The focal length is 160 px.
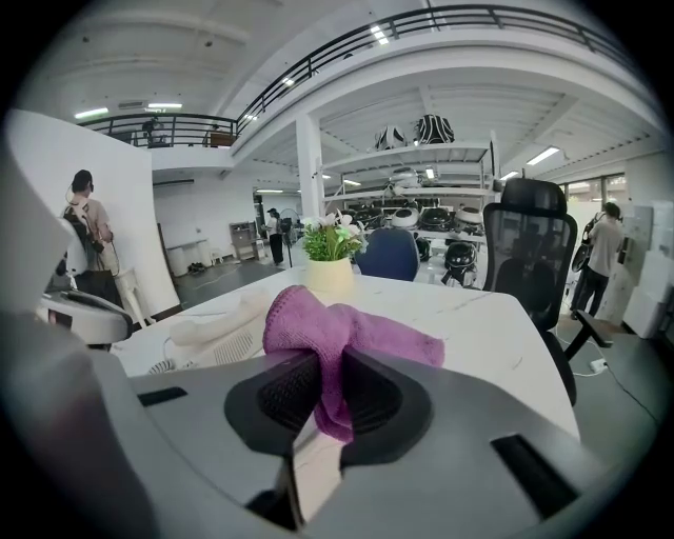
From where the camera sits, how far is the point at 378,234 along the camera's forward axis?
1066mm

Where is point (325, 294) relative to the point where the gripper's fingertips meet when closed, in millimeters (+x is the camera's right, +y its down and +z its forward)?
(-15, 12, 272)

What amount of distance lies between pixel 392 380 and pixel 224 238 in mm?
5407

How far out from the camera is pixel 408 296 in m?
0.332

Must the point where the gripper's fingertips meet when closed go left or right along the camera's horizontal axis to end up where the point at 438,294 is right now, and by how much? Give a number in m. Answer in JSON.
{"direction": "right", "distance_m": 0.243}

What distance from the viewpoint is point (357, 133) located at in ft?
8.609

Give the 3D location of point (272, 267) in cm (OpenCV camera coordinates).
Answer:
(-138.1, 1.4, 337.6)

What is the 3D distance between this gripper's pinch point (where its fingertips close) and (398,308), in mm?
227

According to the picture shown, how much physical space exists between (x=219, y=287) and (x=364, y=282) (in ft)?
9.519

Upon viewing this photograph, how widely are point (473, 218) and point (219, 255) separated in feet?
18.117

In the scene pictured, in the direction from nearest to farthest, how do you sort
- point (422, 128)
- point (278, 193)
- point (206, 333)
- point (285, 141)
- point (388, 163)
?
point (206, 333)
point (422, 128)
point (388, 163)
point (285, 141)
point (278, 193)

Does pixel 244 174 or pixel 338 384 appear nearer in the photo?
pixel 338 384

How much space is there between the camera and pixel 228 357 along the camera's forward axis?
0.639 feet

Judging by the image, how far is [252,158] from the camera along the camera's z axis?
9.661ft

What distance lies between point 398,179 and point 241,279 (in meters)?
3.015

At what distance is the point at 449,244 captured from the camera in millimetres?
1917

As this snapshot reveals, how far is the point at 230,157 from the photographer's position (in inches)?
116.57

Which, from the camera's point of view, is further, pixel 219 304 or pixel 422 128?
pixel 422 128

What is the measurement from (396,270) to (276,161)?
14.798 ft

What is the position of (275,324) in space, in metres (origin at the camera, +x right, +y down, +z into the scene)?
(-0.039, 0.037, 0.097)

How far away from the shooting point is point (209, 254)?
3.830 meters

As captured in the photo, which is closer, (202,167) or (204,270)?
(202,167)

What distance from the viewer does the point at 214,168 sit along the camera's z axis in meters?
2.857

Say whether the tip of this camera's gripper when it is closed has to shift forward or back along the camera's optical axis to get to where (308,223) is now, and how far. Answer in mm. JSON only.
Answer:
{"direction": "forward", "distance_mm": 249}

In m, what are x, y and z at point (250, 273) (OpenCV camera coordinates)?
(-1.796, 0.126, 3.144)

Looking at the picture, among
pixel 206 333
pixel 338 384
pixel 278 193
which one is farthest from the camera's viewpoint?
pixel 278 193

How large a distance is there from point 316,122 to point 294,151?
181.6 cm
